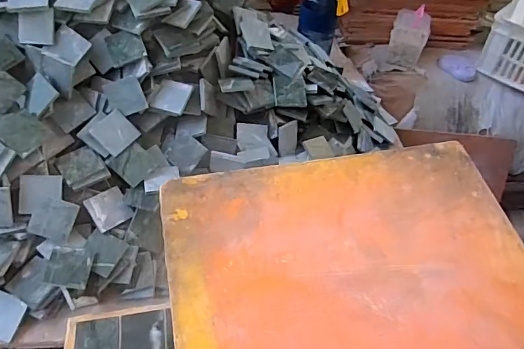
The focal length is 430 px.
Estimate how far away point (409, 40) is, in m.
1.066
